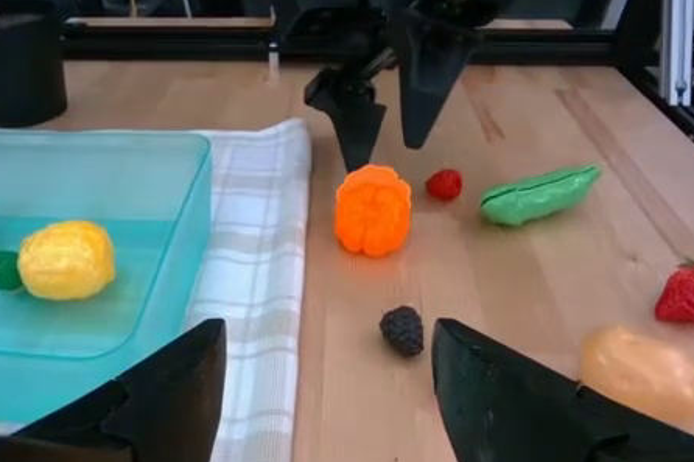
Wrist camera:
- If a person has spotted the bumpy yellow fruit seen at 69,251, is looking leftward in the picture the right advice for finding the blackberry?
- No
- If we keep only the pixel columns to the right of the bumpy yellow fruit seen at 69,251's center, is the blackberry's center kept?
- Yes
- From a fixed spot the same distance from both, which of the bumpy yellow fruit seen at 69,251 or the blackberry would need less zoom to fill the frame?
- The bumpy yellow fruit
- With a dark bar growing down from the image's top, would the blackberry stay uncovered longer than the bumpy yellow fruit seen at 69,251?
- Yes
